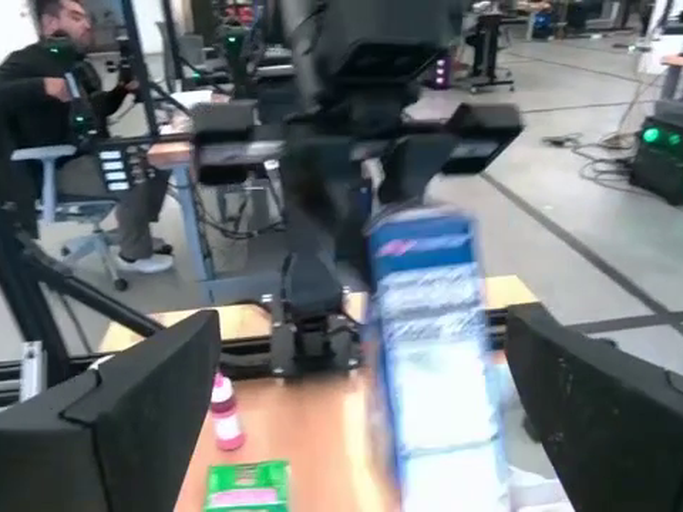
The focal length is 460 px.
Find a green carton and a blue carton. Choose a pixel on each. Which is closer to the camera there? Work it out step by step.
Green carton: at (245, 485), depth ≈ 39.2 cm
Blue carton: at (434, 376), depth ≈ 16.8 cm
Compare the depths: 16.8 < 39.2
Closer: blue carton
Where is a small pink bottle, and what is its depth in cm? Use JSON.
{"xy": [229, 433], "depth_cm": 55.3}
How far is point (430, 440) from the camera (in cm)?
16.4
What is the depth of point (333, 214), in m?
0.23
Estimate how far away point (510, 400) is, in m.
0.59
